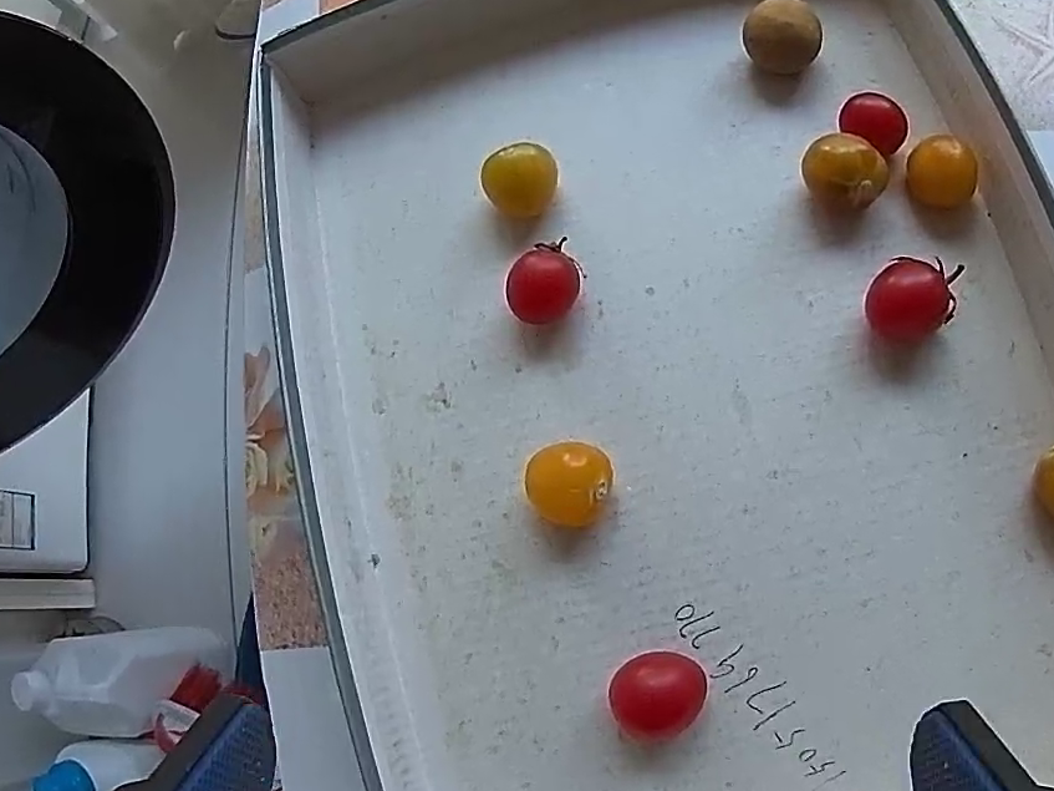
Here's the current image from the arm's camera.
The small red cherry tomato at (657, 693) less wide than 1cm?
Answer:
no
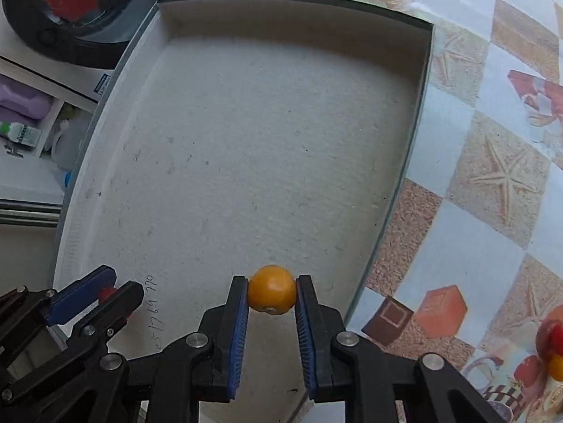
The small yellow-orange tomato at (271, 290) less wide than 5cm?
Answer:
yes
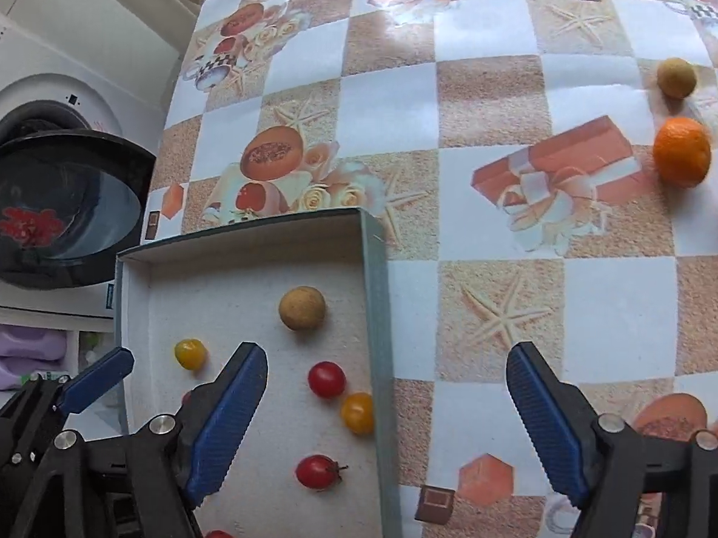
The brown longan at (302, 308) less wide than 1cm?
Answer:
no
